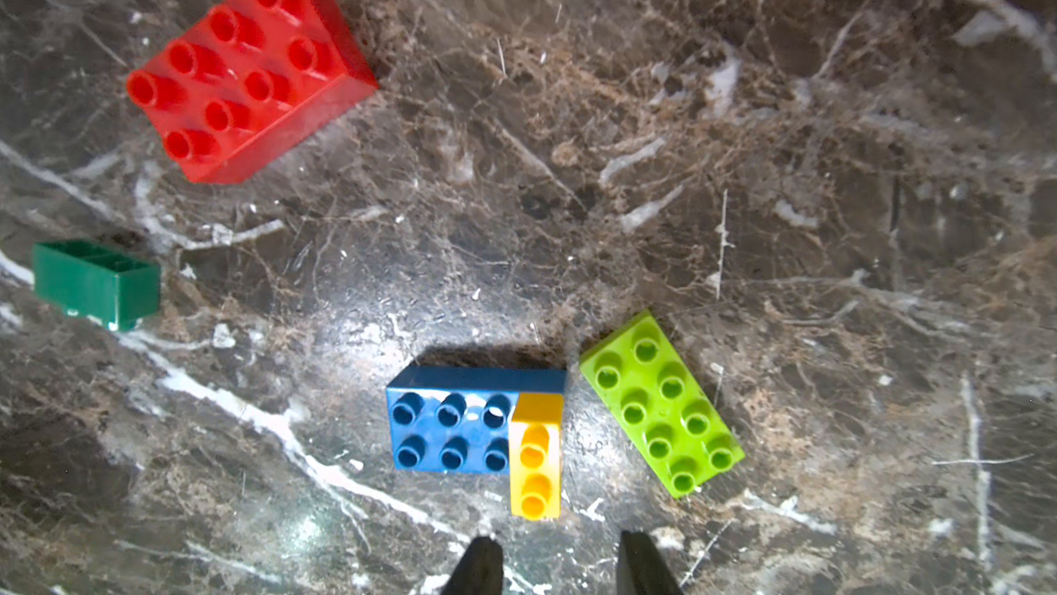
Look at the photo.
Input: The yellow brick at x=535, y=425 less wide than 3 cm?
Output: Yep
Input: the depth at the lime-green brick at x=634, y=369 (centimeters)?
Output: 15
